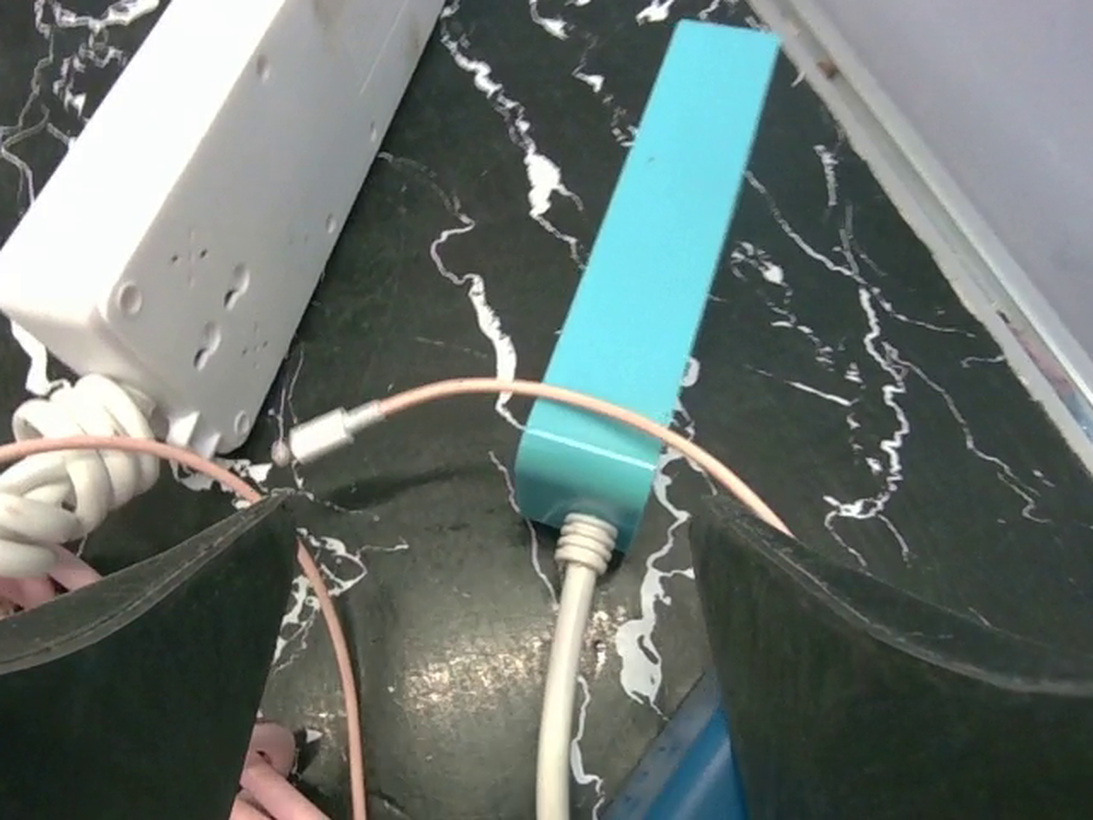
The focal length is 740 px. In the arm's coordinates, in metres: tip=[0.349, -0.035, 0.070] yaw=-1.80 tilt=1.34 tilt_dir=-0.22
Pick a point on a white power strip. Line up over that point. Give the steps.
White power strip: pixel (169, 246)
Spot straight below the gripper: (502, 583)
Error right in the picture ≈ -0.072 m
Error up in the picture ≈ 0.060 m
Picture right, in the arm's axes = (cos(yaw), sin(yaw)) = (cos(-1.80), sin(-1.80)) = (-0.227, -0.974)
Picture up, in the arm's axes = (-sin(yaw), cos(yaw)) = (0.974, -0.227)
Move = error right · picture right + error up · picture up = -0.072 · (-0.227, -0.974) + 0.060 · (0.974, -0.227) = (0.075, 0.057) m
Goal = tip + move = (0.349, -0.035) + (0.075, 0.057) = (0.424, 0.022) m
Length of the move = √(0.075² + 0.057²) = 0.094 m
Already lined up (within 0.02 m)? 0.094 ≥ 0.02, so no
